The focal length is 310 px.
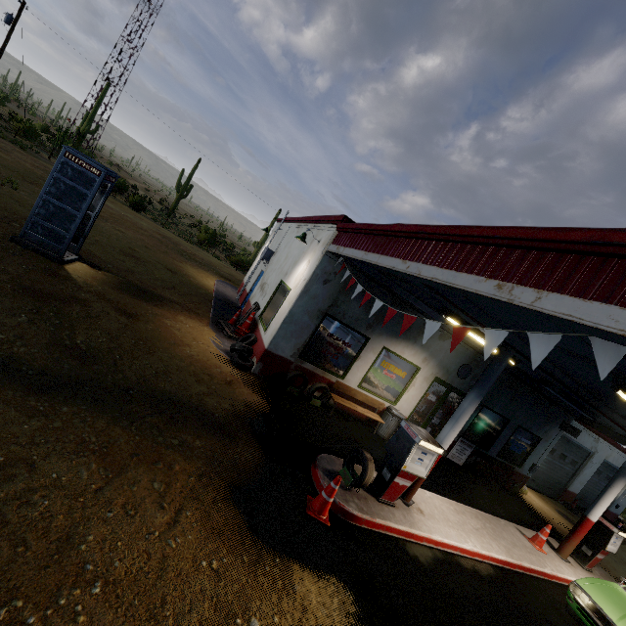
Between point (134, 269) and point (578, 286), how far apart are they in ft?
40.6

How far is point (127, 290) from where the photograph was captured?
360 inches

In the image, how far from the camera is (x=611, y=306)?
7.64ft

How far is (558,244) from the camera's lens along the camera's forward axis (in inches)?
113

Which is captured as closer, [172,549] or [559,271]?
[559,271]

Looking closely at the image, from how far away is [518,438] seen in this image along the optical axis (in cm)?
1296

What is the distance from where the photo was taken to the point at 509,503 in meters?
11.4

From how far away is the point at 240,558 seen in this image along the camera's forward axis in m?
3.68

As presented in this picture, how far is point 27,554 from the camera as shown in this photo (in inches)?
103

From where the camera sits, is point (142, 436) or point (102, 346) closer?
point (142, 436)

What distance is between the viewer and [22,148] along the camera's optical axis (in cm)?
2244

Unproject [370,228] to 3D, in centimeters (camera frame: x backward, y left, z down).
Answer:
(-654, -119, -177)

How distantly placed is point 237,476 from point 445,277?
4.24 m

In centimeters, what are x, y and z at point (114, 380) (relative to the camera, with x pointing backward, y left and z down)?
(-518, 328, 113)

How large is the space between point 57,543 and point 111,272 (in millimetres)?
8633

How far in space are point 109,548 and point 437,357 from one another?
32.2 feet

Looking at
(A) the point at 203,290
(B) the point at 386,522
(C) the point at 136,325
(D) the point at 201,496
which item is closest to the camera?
(D) the point at 201,496

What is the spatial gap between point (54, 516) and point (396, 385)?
924 cm

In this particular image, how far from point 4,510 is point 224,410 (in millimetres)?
3659

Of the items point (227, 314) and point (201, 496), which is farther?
point (227, 314)

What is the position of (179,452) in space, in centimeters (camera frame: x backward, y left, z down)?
(-458, 195, 204)

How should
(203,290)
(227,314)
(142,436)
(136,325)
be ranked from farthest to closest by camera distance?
(203,290) → (227,314) → (136,325) → (142,436)

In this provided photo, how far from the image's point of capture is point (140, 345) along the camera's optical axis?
6.70m
